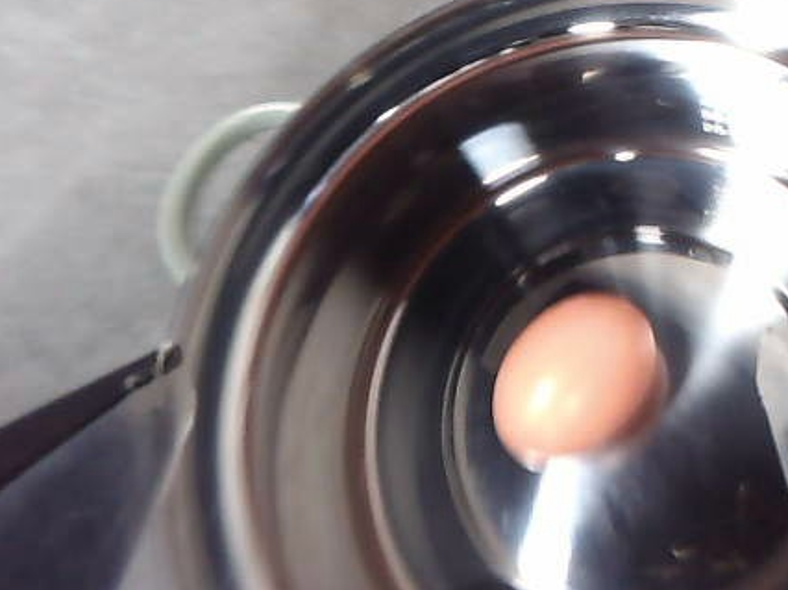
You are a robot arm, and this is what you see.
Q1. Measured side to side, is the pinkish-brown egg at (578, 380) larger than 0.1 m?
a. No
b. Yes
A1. a. No

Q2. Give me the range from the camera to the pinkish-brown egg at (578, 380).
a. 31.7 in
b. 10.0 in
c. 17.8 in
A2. b. 10.0 in

